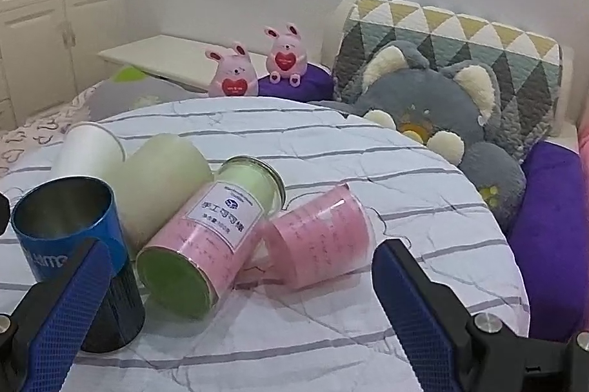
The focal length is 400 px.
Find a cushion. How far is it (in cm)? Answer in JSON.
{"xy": [549, 238], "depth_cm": 50.0}
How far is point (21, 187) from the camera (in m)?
0.40
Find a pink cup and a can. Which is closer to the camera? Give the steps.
Pink cup: pixel (319, 240), depth: about 27.4 cm
Can: pixel (194, 258), depth: about 24.7 cm
Comparison: 24.7 < 27.4
Closer to the camera: can
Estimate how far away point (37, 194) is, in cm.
23.1
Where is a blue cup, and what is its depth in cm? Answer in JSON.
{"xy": [61, 215], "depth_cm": 24.4}
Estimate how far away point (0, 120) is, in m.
1.80
